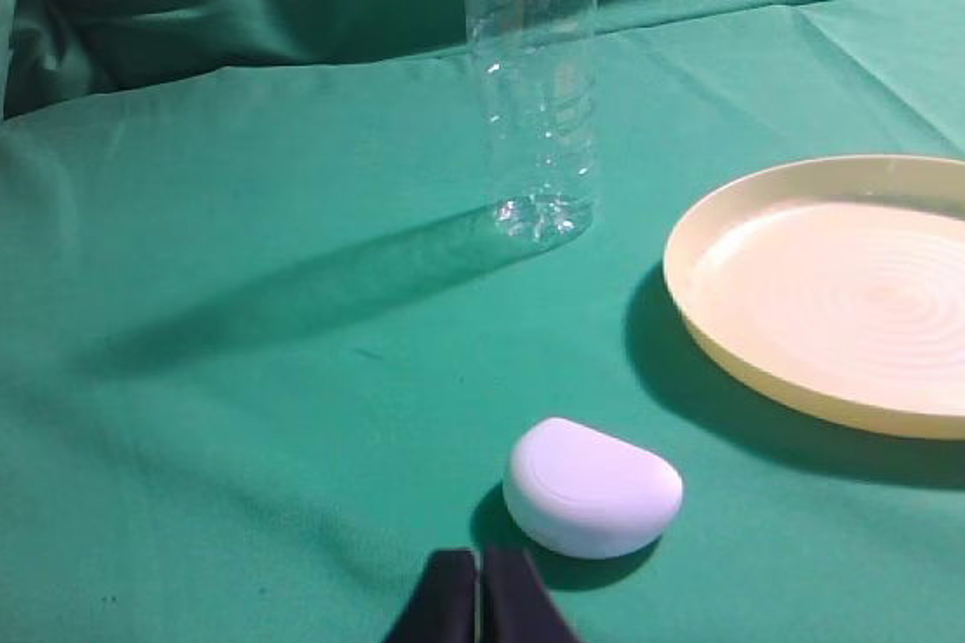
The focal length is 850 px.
Guess how far the small white rounded case is from the lens. 27.1 cm
Roughly how far is the plate at pixel (868, 294) from the small white rounded case at pixel (590, 487) in the actual scene? 17.3 cm
To pick up the small white rounded case, how wide is it across? 5.5 cm
